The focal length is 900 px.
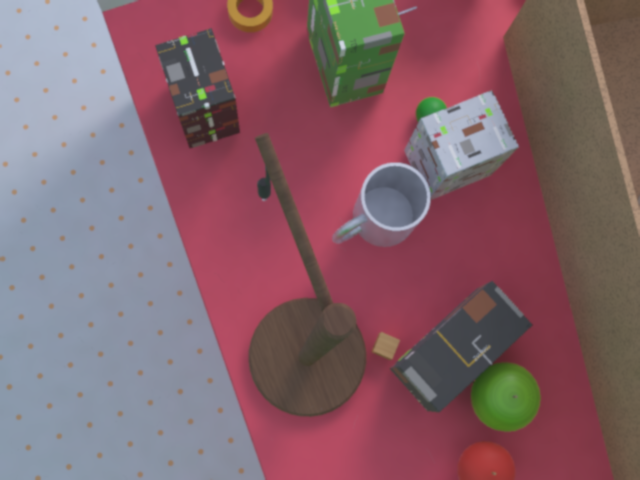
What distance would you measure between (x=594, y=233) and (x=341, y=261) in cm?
27.3

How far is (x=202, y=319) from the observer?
5.407 feet

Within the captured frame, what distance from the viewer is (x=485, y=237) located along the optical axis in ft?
3.319

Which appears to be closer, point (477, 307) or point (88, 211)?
point (477, 307)

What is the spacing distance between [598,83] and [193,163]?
0.444 metres

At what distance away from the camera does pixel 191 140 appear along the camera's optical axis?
0.984 m

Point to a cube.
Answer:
(385,346)

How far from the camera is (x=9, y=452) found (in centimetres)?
159.1

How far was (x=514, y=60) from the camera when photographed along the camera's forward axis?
1.029 metres

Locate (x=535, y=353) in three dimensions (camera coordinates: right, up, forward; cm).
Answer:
(23.8, -12.6, 99.2)

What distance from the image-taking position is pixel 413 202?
991mm

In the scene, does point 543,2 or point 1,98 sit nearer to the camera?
point 543,2

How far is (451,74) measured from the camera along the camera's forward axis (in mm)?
1043

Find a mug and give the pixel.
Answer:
(389, 205)

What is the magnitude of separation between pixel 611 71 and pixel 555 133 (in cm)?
16.3

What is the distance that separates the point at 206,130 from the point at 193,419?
79.3cm

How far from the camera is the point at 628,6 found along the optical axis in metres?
1.020

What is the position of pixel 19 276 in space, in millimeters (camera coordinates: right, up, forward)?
(-551, -67, 1645)

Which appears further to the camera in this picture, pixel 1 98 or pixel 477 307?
pixel 1 98
